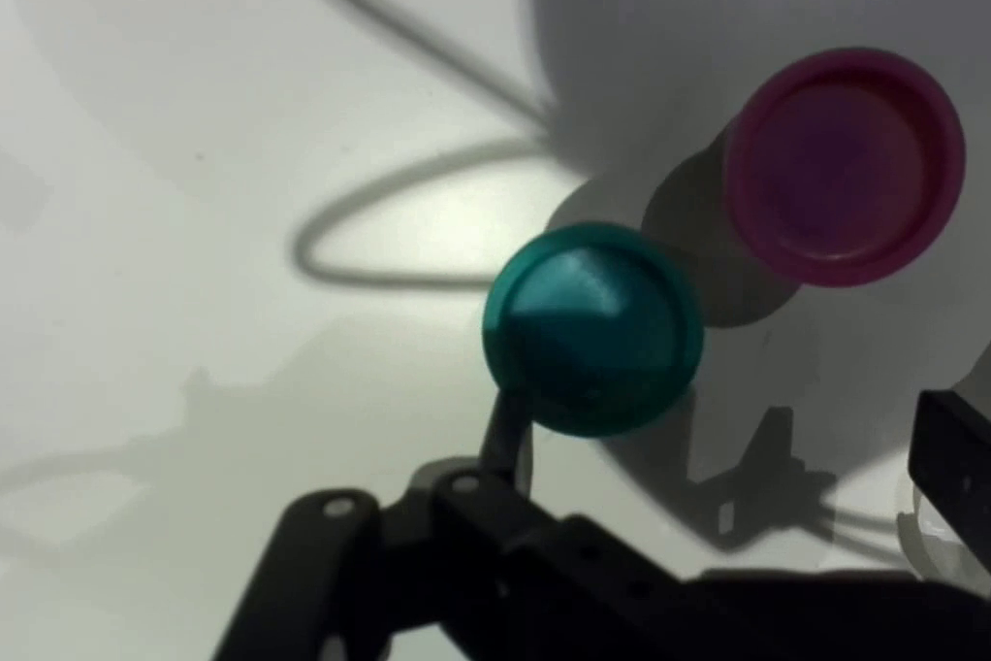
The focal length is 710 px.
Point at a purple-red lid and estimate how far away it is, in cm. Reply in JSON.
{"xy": [844, 148], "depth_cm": 16.1}
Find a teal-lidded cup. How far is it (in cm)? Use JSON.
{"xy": [593, 327], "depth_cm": 16.9}
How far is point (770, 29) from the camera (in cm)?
19.7
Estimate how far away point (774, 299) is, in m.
0.22
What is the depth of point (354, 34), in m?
0.20
